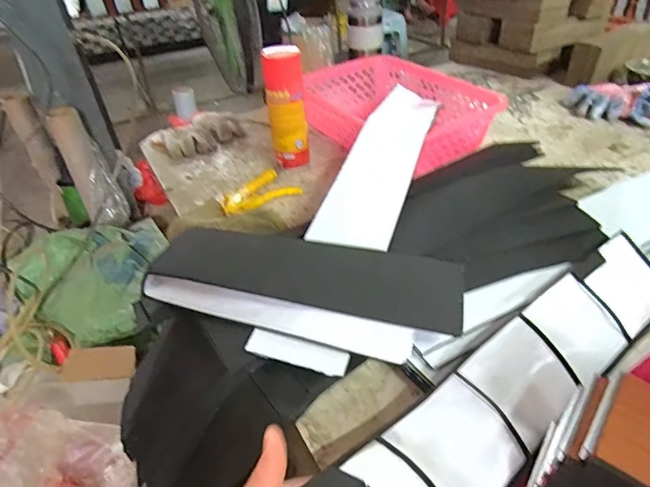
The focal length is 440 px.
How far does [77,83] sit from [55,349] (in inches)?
29.61

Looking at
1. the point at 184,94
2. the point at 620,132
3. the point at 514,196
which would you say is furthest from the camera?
the point at 184,94

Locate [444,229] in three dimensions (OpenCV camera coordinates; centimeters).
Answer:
(13.7, -1.6, 50.7)

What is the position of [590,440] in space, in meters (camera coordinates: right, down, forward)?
(0.173, 0.129, 0.288)

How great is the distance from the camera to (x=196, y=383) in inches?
17.90

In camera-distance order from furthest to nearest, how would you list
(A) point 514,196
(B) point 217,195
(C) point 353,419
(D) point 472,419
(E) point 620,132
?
1. (E) point 620,132
2. (B) point 217,195
3. (A) point 514,196
4. (C) point 353,419
5. (D) point 472,419

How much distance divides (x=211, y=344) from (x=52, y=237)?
1.133m

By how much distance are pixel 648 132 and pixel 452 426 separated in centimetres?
77.5

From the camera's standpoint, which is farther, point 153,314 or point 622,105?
point 622,105

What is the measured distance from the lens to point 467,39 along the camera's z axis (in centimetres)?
119.3

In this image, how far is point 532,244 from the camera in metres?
0.509

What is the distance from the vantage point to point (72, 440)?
0.871m

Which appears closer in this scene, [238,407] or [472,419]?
[472,419]

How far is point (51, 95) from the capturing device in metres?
1.269

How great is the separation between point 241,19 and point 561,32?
0.776 m

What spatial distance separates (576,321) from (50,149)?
154.8cm

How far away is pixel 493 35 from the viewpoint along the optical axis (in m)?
1.147

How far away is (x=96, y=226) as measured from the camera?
1.391 meters

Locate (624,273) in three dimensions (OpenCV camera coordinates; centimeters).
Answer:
(33.8, 3.4, 49.8)

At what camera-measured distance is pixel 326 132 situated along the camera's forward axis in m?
0.920

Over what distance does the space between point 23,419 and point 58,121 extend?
87.2cm

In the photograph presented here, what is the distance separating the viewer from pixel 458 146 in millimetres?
766

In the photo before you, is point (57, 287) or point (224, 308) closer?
point (224, 308)
